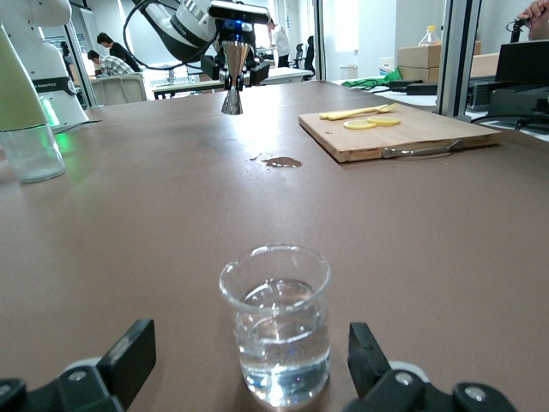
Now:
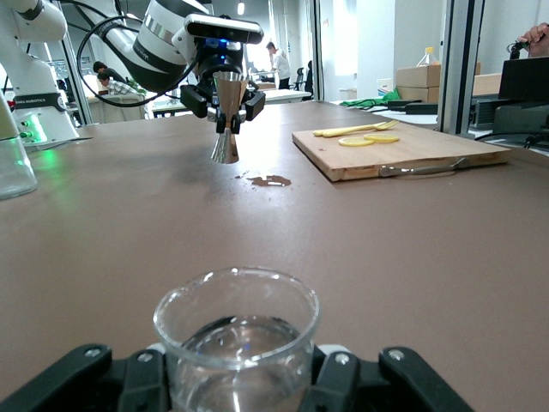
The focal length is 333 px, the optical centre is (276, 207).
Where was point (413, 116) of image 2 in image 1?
[413, 97]
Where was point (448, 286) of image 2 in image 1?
[438, 248]
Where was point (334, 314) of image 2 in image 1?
[348, 270]
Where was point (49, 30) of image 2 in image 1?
[57, 12]
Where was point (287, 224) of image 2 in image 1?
[303, 201]
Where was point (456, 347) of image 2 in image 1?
[442, 291]
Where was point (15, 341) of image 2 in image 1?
[97, 293]
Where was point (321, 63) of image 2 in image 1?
[322, 39]
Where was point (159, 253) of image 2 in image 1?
[195, 226]
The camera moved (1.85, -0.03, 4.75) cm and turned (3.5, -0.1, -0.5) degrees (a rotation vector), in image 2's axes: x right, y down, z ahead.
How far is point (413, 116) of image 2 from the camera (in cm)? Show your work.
Same point in image 1: (413, 97)
Lens distortion: small
Corrected for the turn = (413, 97) rotated by (-3.5, 0.1, 0.5) degrees = (412, 120)
Parallax in y = 120 - 116 = 4 px, too small to triangulate
Estimated depth ≈ 95.3 cm
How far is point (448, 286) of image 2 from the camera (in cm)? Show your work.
Same point in image 1: (438, 248)
Lens distortion: small
Corrected for the turn = (438, 248) rotated by (-3.5, 0.1, 0.5) degrees = (440, 270)
Parallax in y = 270 - 286 = -16 px
Pixels from centre = 270 - 207 = 63 px
Depth = (focal length · move down - pixels from centre · move ahead) / parallax = (333 · (-0.03) - 63 · 4.75) / (-16) = (-9.99 - 299.25) / (-16) = -309.24 / (-16) = 19.3 cm
